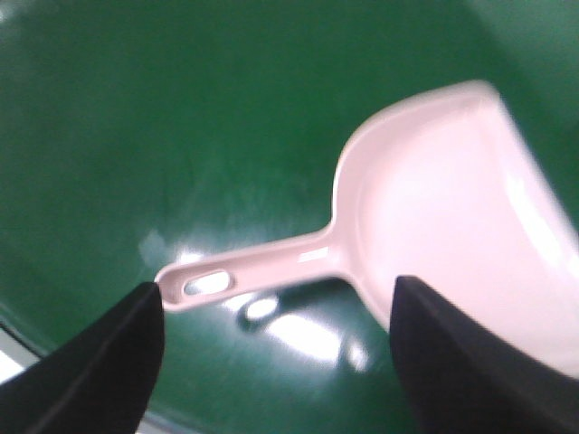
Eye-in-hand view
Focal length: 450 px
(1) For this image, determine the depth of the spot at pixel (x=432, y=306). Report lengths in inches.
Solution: 4.0 inches.
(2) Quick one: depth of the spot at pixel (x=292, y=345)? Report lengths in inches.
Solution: 13.7 inches.
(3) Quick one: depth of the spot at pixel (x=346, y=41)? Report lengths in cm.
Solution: 44.0 centimeters.
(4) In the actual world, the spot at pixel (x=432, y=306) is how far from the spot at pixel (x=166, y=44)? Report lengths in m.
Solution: 0.454 meters.
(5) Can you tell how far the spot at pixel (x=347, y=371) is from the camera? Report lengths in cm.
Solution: 33.4 centimeters.
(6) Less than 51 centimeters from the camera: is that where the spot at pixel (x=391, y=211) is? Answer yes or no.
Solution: Yes.
